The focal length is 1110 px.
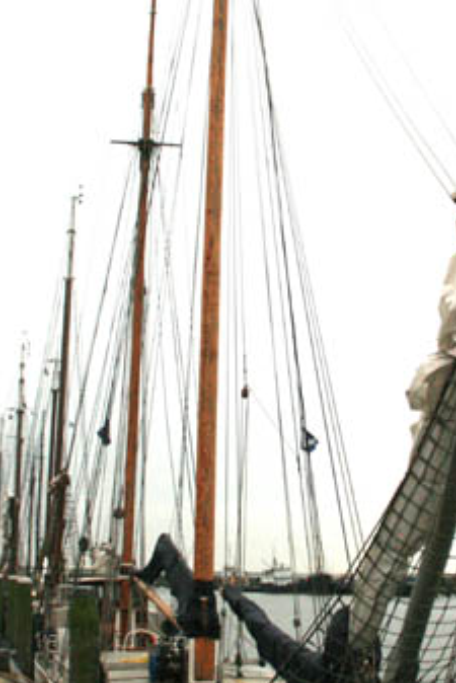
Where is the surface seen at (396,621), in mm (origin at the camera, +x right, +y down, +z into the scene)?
(1663, 2767, 10850)

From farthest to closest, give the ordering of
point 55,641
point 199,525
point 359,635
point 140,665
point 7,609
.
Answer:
point 7,609 > point 55,641 > point 140,665 > point 199,525 > point 359,635

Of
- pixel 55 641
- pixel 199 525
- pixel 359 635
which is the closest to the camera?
pixel 359 635

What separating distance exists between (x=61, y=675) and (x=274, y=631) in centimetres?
496

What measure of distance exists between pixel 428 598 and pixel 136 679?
241 inches

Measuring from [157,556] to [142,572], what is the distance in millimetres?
1562

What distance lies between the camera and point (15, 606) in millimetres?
26003

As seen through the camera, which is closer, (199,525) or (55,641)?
(199,525)

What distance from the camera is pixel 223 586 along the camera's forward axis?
45.1 feet

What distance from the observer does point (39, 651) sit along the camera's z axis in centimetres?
2157

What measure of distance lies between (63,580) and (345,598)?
17229mm

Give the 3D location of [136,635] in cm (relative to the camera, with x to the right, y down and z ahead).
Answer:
(-175, 571, 2176)

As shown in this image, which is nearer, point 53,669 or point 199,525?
point 199,525

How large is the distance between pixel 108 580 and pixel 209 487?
8.25 m

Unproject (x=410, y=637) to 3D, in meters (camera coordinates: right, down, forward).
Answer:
(1.71, 2.78, 10.28)

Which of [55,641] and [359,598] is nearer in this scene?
[359,598]

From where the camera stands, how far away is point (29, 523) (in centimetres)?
5521

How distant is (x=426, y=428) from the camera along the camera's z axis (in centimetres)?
1025

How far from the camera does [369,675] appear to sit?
1060 centimetres

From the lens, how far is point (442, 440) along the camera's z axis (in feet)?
33.5

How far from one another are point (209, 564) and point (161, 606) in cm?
391

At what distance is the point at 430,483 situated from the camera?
10279mm

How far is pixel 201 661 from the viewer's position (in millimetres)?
13501
